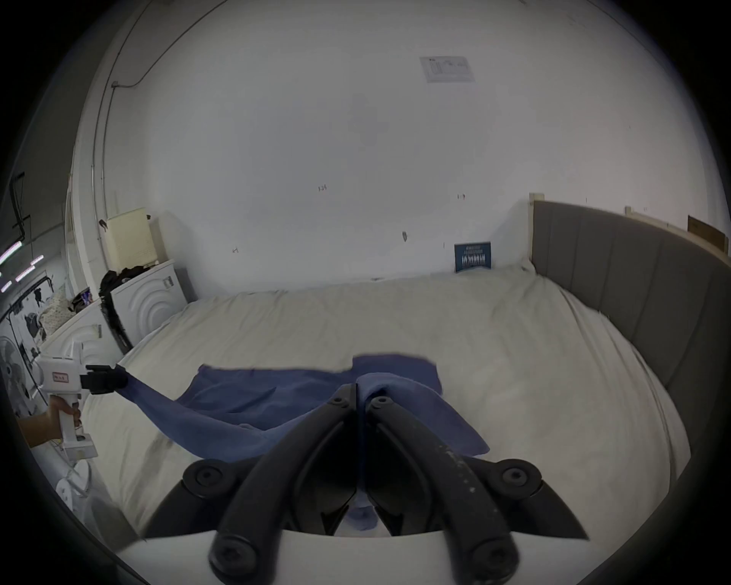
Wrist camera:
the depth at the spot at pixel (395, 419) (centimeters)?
7.3
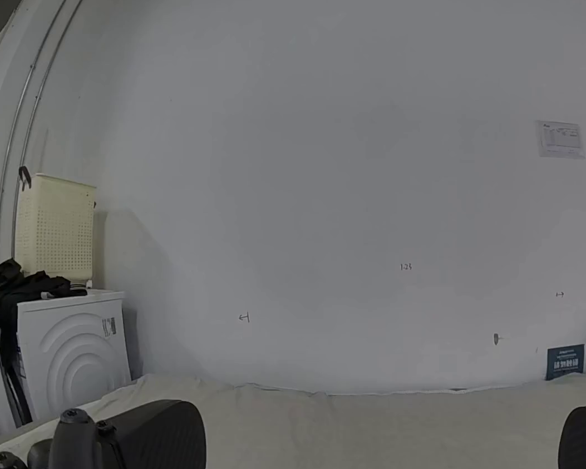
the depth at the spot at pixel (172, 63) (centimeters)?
156.2
